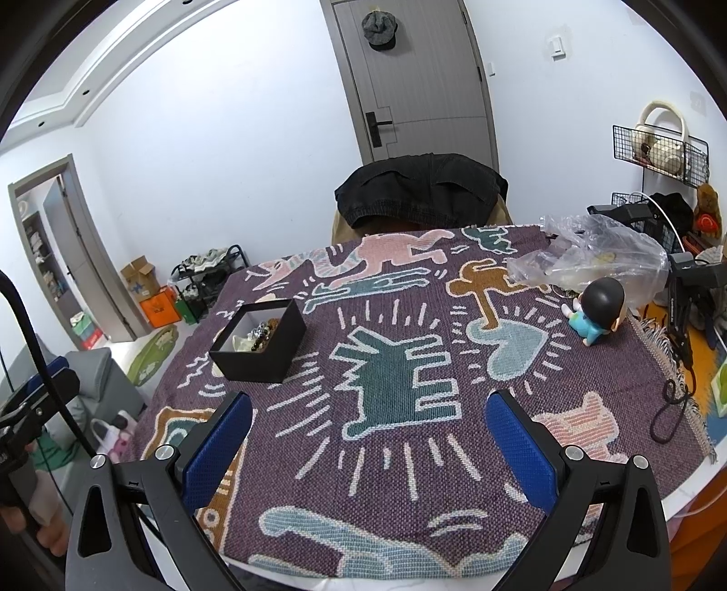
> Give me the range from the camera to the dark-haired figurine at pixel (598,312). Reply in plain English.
Looks like 25 cm.
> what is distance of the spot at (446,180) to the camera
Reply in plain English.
Estimated at 69 cm.
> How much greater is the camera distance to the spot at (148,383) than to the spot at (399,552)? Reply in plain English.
Looks like 141 cm.
